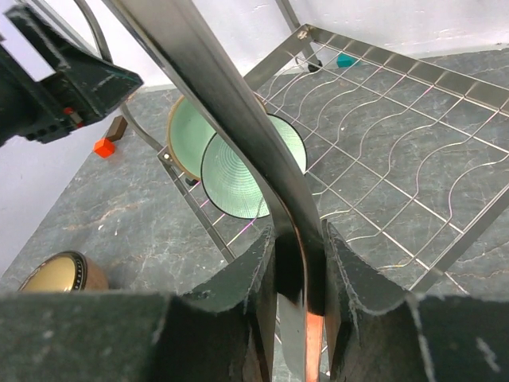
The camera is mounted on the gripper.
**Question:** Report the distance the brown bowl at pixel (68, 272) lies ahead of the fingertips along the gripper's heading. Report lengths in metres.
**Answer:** Roughly 0.103 metres

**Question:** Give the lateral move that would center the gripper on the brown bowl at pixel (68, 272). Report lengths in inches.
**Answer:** Left by 11.2 inches

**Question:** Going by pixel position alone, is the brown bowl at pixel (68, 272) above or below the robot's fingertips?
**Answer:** Below

